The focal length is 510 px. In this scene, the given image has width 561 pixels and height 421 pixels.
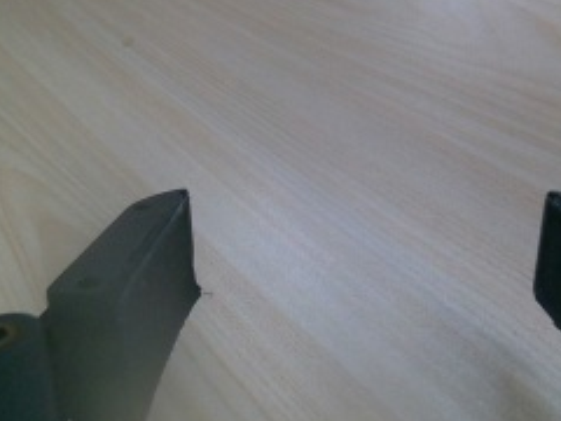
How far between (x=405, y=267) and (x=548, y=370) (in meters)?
0.046

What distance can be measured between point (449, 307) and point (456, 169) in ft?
0.157

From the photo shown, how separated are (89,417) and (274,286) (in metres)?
0.092

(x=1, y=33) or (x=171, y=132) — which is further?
(x=1, y=33)

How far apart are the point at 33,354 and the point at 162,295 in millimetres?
26

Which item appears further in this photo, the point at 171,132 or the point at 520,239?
the point at 171,132

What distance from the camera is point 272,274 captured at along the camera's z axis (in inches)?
6.43

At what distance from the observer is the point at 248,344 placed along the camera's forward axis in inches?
6.05

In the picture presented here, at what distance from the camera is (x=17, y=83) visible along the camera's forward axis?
25.4cm

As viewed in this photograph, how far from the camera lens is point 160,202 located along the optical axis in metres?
0.097

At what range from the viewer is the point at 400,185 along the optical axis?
0.548 feet

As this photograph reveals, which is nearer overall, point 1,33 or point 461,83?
point 461,83

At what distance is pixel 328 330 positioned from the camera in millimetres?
149

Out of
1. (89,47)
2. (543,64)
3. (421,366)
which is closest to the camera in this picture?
(421,366)

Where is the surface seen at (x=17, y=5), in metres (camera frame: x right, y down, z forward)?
(-0.149, -0.117, 0.296)

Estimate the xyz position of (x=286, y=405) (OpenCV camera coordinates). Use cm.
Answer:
(0.2, 5.3, 14.2)

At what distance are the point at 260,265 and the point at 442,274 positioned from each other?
57 millimetres

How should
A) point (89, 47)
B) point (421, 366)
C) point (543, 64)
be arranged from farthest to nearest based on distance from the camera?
point (89, 47)
point (543, 64)
point (421, 366)

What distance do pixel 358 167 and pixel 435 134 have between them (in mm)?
30

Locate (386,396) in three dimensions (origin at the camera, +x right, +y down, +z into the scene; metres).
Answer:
(0.029, 0.049, 0.135)

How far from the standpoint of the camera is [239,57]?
8.74 inches

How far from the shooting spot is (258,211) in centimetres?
17.7

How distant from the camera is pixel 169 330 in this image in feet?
0.296
